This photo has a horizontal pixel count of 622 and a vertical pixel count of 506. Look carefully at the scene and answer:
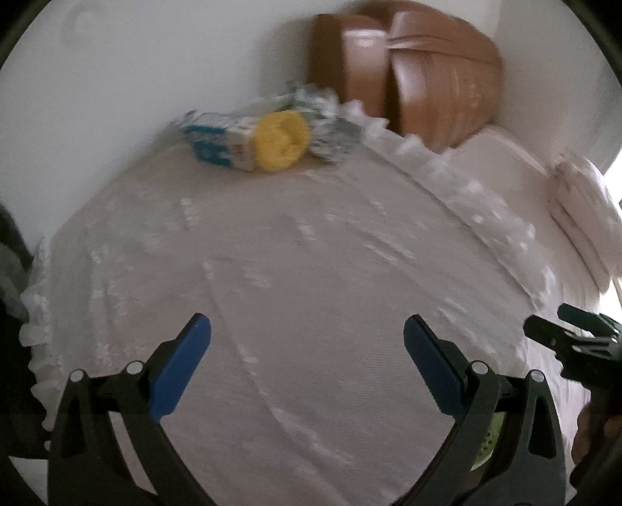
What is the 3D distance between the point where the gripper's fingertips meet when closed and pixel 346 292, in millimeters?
97

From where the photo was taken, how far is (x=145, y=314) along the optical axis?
0.679 ft

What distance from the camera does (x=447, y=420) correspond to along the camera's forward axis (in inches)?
5.93

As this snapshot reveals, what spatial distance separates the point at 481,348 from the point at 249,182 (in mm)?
336

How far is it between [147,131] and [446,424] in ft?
1.883

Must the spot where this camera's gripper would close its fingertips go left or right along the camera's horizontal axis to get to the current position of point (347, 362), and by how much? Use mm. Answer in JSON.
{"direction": "right", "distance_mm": 35}

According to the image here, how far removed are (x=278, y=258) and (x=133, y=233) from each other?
208 millimetres

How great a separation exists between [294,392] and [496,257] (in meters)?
0.277

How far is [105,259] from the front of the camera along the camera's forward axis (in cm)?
23.8

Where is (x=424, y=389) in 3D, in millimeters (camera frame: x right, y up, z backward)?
(105, -122, -170)

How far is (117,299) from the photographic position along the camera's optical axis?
21.3 cm

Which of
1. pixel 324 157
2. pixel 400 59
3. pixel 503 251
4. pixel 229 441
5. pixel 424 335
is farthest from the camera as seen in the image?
pixel 400 59

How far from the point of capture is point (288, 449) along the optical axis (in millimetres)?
149

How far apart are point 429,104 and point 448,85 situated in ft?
0.489

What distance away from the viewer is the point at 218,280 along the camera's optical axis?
0.228m

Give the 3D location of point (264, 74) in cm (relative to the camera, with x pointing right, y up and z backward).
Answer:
(-8.4, 35.1, -36.8)

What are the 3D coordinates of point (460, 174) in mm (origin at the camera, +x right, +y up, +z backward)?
(234, 119, -297)

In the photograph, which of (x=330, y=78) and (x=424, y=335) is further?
(x=330, y=78)

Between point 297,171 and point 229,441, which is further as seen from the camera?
point 297,171

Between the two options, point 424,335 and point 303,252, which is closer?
point 424,335

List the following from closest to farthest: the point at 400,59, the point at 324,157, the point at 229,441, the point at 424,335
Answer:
1. the point at 424,335
2. the point at 229,441
3. the point at 324,157
4. the point at 400,59

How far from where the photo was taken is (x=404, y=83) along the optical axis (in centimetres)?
41.6

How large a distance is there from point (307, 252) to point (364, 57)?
1.342 ft

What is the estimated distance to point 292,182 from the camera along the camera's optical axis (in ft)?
0.962

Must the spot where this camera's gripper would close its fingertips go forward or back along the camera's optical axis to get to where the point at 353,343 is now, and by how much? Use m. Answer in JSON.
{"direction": "forward", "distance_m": 0.065}

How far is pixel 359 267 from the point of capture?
23.3 cm

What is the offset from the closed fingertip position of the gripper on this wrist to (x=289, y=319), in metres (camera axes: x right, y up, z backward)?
(-0.016, -0.025, -0.078)
